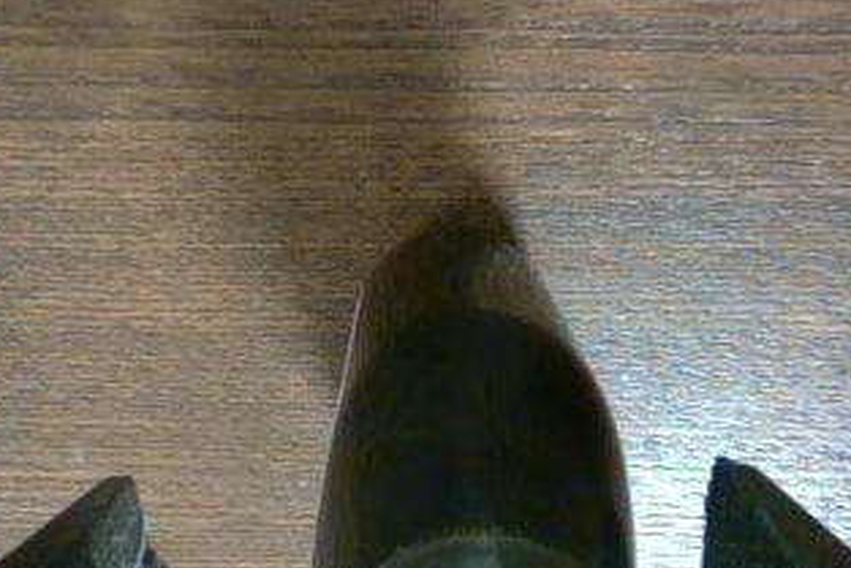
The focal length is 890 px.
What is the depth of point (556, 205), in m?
0.152
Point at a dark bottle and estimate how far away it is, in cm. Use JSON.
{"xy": [471, 515], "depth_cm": 7.6}
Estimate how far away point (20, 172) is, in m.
0.153
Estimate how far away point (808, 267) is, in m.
0.153
